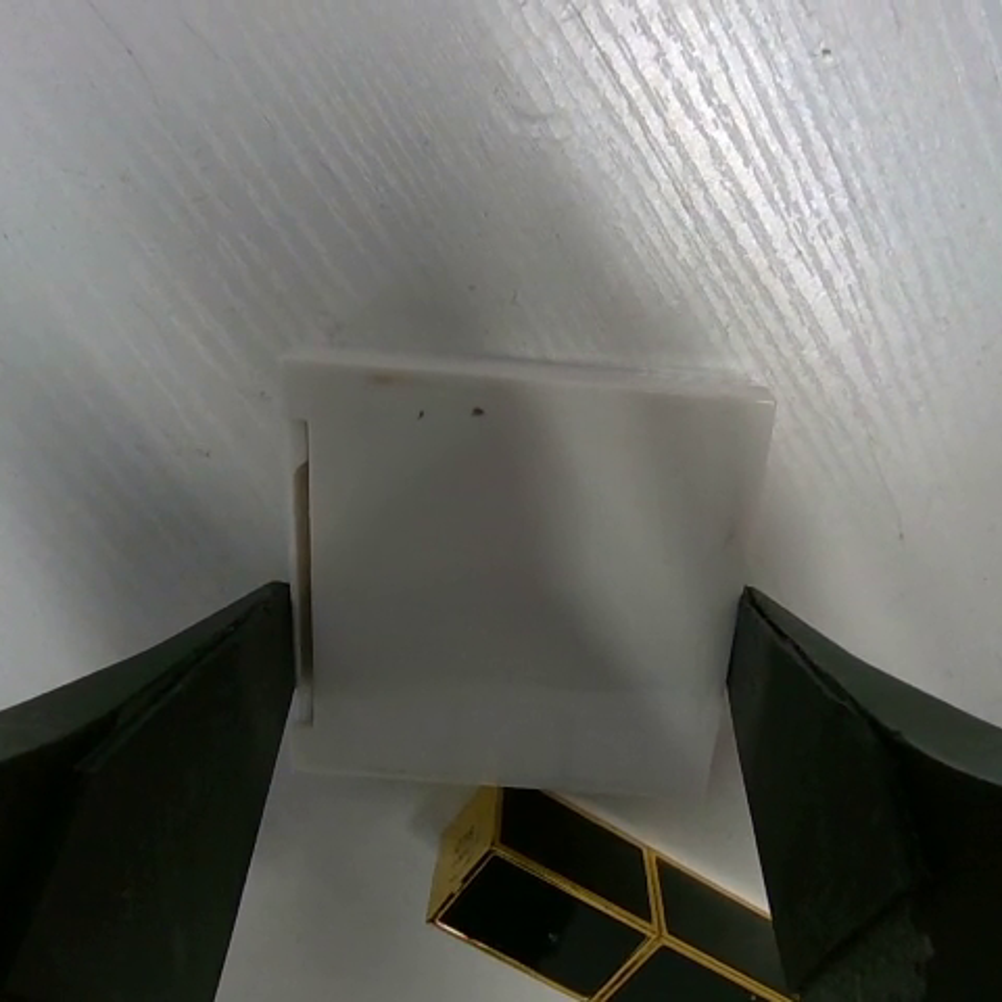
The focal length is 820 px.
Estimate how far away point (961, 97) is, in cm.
11.9
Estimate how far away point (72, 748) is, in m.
0.076
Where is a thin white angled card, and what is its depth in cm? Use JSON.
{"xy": [527, 554], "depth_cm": 13.1}
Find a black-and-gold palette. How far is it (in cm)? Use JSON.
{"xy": [589, 929], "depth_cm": 14.9}
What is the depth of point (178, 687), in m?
0.096
